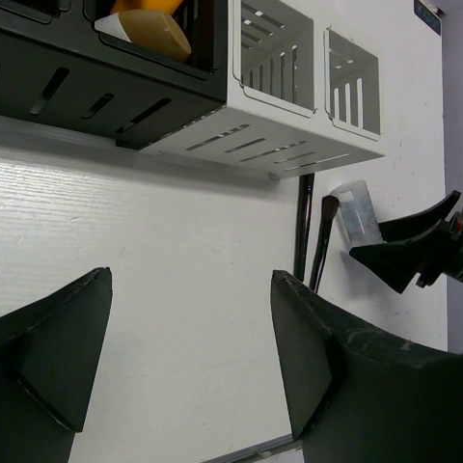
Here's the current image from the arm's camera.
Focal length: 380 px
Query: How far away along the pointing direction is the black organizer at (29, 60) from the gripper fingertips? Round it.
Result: 10 centimetres
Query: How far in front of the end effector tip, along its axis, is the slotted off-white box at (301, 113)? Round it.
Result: 16 centimetres
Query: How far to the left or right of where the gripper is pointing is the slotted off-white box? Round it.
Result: right by 8 centimetres
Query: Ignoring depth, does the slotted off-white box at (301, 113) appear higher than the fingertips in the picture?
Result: yes
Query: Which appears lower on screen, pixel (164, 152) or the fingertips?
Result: the fingertips
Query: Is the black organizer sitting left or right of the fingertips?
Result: left
